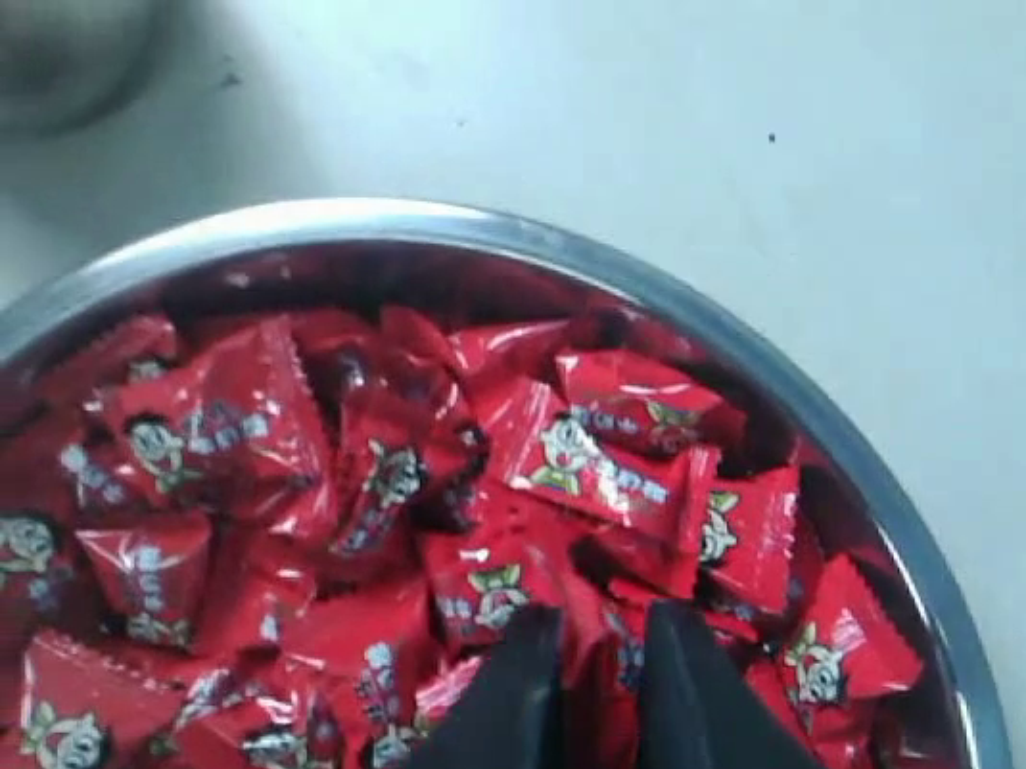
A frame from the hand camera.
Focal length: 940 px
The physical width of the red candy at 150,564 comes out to 0.021 m.
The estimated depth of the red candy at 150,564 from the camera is 0.188 m.
